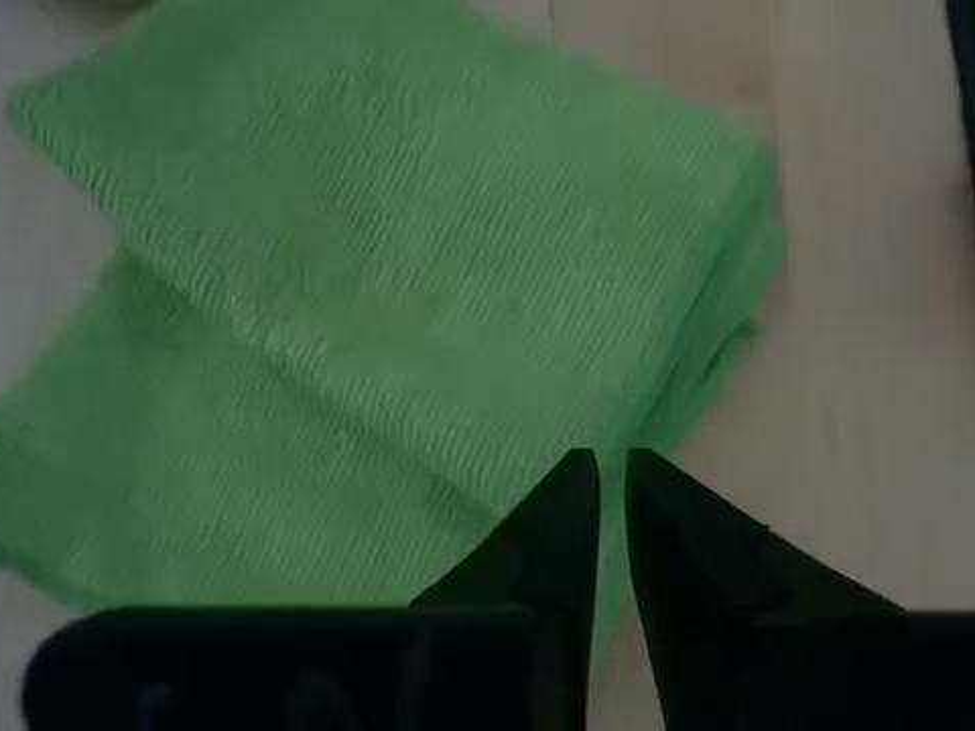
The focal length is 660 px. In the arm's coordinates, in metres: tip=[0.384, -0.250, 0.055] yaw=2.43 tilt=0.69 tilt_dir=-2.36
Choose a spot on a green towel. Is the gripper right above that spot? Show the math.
Green towel: pixel (429, 287)
Going straight down, the gripper lands at: (588, 523)
Offset right in the picture: about -0.041 m
Offset up in the picture: about 0.056 m
Picture right, in the arm's axes = (cos(yaw), sin(yaw)) = (cos(2.43), sin(2.43)) = (-0.757, 0.653)
Picture up, in the arm's axes = (-sin(yaw), cos(yaw)) = (-0.653, -0.757)
Move = offset right * picture right + offset up * picture up = -0.041 * (-0.757, 0.653) + 0.056 * (-0.653, -0.757) = (-0.006, -0.069) m
New position = tip + move = (0.384, -0.250) + (-0.006, -0.069) = (0.378, -0.319) m
Length of the move = sqrt((-0.006)^2 + (-0.069)^2) = 0.069 m
Lined up (within 0.02 m)? 0.069 >= 0.02, so no
